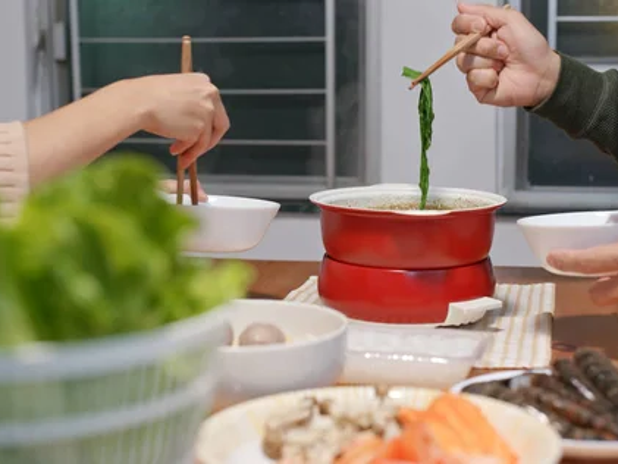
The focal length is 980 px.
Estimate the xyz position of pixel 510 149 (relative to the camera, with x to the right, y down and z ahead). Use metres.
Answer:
(0.61, -0.25, 2.94)

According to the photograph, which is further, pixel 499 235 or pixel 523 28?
pixel 499 235

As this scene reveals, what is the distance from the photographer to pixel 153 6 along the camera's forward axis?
3.15 meters

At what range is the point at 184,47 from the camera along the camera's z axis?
1.50 metres

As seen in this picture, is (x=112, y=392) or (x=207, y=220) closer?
(x=112, y=392)

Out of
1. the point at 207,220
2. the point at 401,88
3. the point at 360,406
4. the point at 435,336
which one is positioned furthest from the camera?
the point at 401,88

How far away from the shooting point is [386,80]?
9.37ft

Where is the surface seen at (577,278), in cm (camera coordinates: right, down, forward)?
(48, 8, 174)

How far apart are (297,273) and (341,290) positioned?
373 mm

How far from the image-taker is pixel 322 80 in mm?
3069

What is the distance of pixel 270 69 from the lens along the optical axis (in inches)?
123

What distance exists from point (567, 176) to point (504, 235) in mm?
332

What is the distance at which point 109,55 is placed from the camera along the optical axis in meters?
3.22

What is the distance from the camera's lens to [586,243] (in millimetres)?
1210

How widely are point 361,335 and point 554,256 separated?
0.26 meters

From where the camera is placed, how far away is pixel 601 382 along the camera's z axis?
0.91 meters

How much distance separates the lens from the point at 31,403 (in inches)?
19.1

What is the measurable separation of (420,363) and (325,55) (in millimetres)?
2095

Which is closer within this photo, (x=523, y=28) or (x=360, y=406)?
(x=360, y=406)

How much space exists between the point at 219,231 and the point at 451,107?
61.1 inches

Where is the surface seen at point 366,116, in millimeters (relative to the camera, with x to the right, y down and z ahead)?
(173, -348, 2951)

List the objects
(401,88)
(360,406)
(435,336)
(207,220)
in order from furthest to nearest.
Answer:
(401,88)
(207,220)
(435,336)
(360,406)

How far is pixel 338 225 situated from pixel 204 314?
0.89 m
